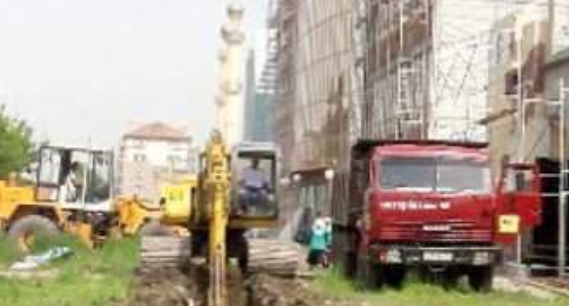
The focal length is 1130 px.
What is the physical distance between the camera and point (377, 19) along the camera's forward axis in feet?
143

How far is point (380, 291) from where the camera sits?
1848 centimetres

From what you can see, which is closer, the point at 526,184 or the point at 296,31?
the point at 526,184

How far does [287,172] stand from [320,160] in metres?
7.57

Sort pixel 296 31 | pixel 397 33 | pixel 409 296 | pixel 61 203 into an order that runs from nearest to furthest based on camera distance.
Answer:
pixel 409 296, pixel 61 203, pixel 397 33, pixel 296 31

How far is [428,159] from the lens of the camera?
61.2 ft

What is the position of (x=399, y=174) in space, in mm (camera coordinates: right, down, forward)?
(1884, 354, 18569)

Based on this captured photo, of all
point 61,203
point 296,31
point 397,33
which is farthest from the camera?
point 296,31

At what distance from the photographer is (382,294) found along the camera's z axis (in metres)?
17.8

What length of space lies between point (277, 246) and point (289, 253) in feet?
1.10

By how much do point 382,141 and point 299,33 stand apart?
40088mm

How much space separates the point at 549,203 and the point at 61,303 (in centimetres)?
1292

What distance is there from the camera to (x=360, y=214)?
64.1 feet

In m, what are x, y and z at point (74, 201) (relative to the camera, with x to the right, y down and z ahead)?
(-5.77, 1.35, 30.87)

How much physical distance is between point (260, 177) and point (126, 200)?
1438cm

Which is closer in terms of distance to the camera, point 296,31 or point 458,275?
point 458,275

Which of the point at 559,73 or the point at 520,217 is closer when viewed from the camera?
the point at 520,217

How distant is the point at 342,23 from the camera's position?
50296 mm

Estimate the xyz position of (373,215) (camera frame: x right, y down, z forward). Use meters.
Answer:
(1.45, 1.02, 18.32)

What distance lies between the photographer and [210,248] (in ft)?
52.2

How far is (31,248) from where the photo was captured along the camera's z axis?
27803 millimetres

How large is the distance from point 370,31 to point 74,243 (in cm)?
2027

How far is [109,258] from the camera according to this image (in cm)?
2435
